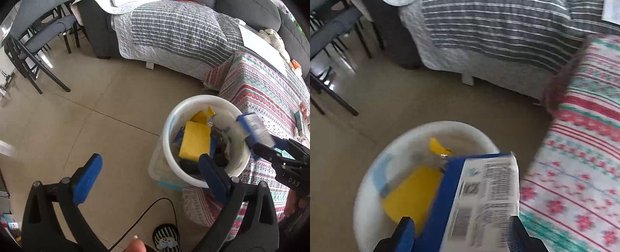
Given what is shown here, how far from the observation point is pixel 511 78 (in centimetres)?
55.3

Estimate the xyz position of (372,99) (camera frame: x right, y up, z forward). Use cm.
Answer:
(-44.2, 14.7, 89.7)

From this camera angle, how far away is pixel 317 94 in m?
1.265

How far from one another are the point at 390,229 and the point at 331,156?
71.8cm

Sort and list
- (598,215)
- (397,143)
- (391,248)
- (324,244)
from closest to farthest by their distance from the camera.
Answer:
(391,248)
(598,215)
(397,143)
(324,244)

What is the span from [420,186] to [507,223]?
0.150m

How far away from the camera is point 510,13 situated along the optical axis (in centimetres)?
40.0

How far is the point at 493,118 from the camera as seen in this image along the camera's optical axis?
2.041 feet

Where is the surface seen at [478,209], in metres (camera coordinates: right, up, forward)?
(0.009, -0.052, 0.117)

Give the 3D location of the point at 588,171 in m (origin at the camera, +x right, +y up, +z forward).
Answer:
(0.110, -0.035, 0.150)

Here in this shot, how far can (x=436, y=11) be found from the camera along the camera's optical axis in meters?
0.516

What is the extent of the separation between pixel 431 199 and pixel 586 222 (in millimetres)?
165

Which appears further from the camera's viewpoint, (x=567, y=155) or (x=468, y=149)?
(x=468, y=149)

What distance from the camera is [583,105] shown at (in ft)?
0.647

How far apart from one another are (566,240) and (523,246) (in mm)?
77

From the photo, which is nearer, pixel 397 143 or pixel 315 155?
pixel 397 143

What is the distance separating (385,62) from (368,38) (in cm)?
80.0

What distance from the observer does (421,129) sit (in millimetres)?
253

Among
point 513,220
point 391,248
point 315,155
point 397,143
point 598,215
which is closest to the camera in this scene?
point 391,248

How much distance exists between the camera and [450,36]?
0.567 m

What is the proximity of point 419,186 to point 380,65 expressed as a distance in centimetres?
109.6

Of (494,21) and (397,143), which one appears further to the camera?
(494,21)

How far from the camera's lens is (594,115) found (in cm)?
18.4
